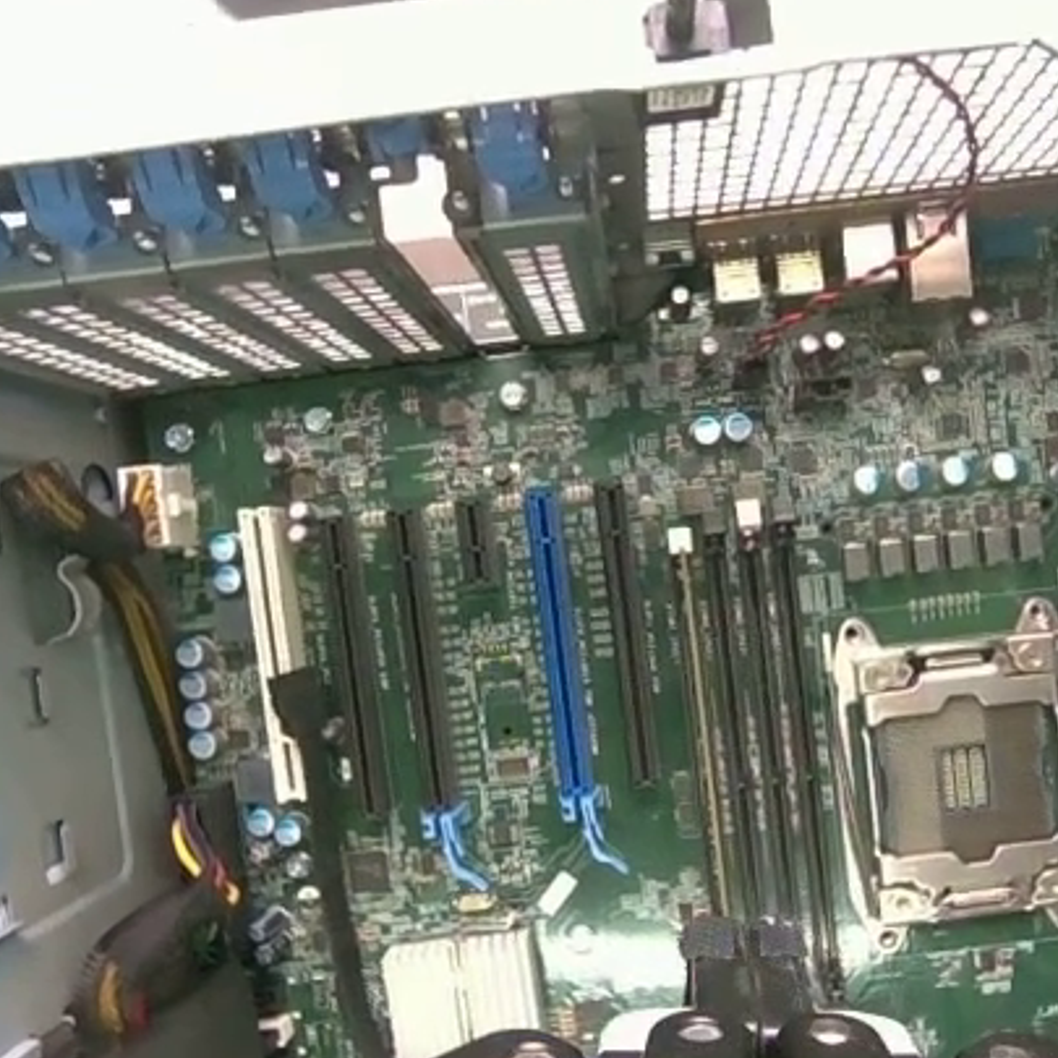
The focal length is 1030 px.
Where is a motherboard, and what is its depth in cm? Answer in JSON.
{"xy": [842, 630], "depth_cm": 31.2}
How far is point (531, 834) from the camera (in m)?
0.32
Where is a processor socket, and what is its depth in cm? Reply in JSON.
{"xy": [970, 824], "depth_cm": 31.3}
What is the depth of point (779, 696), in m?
0.31
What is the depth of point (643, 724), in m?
0.31
